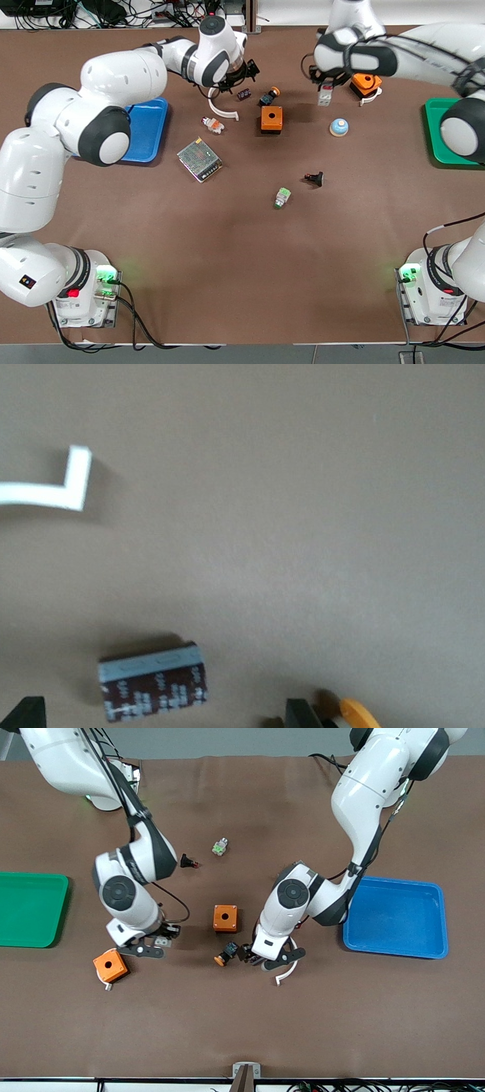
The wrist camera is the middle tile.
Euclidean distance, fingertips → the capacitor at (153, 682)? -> The fingertips are 1.9 centimeters from the capacitor at (153, 682).
